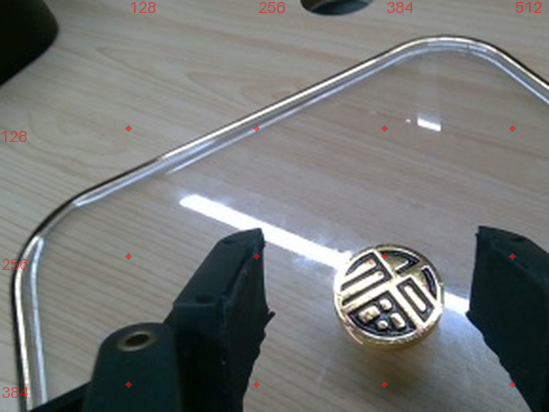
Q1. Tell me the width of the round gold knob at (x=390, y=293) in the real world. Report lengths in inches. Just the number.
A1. 1.3

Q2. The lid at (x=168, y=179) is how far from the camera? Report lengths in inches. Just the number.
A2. 7.7

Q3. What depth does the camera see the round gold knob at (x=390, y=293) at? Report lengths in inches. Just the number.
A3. 4.8

